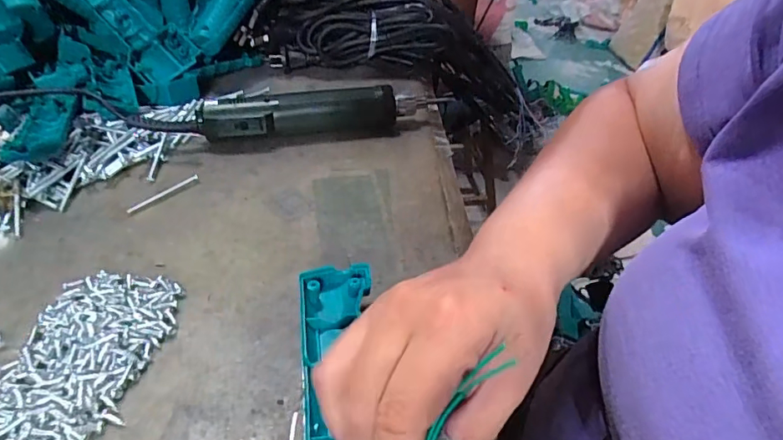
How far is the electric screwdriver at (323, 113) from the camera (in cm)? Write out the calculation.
Opposite edges: (197, 113), (452, 100)
Physical size parallel to the image plane ≈ 24.8 cm
Size in pixels = √((452 - 197)² + (113 - 100)²) = 255 px
Focal length ≈ 490 px
Distance = focal length × physical size / size in pixels = 490 × 24.8 / 255 = 47.7 cm
